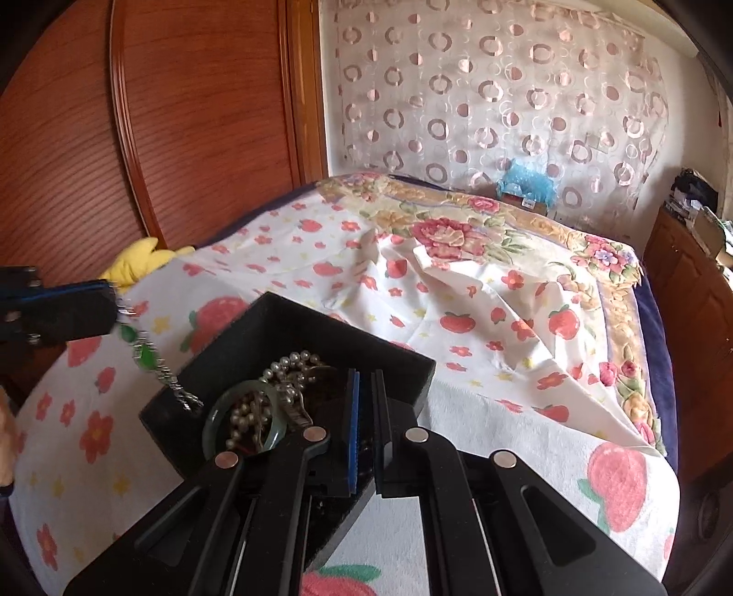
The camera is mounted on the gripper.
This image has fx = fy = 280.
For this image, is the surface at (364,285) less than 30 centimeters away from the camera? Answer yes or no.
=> No.
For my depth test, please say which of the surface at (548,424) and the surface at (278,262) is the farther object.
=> The surface at (278,262).
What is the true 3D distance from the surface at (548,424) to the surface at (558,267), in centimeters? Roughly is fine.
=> 80 centimeters.
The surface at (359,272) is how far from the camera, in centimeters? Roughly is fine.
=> 68 centimeters.
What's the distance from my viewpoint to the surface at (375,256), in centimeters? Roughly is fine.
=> 74 centimeters.
